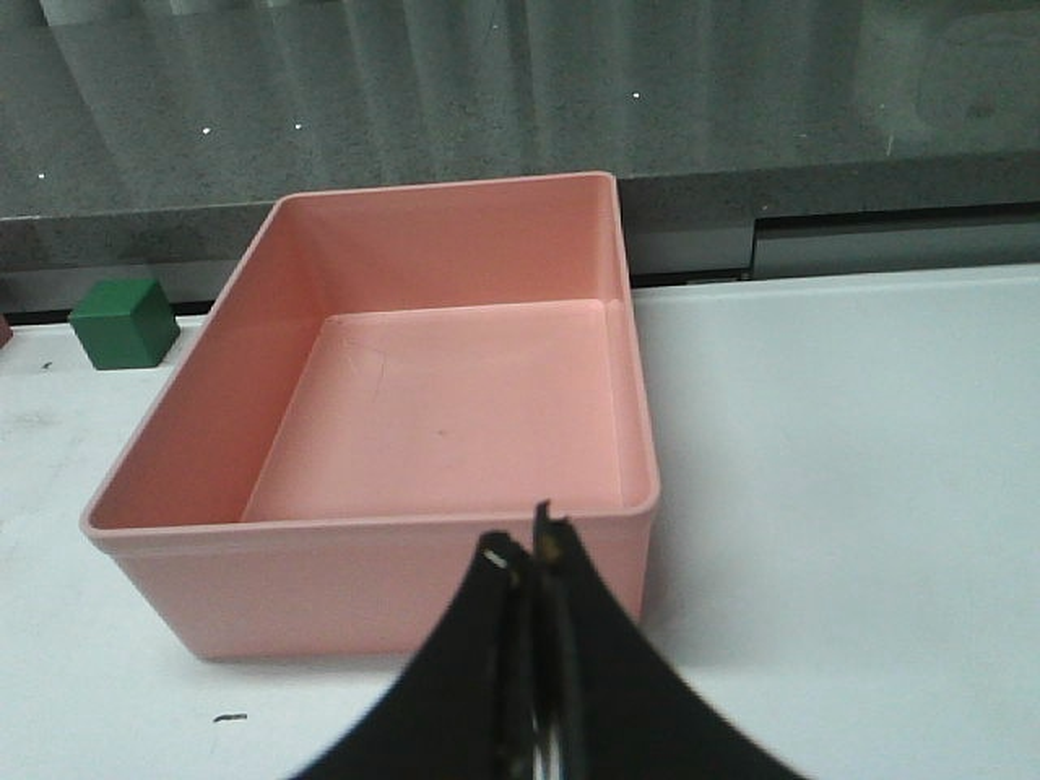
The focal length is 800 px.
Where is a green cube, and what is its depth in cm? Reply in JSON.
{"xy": [124, 324], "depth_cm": 57.5}
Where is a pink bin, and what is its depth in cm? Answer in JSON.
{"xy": [410, 369], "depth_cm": 55.9}
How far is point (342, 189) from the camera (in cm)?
59.6
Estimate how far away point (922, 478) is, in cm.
44.3
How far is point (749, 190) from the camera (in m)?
0.568
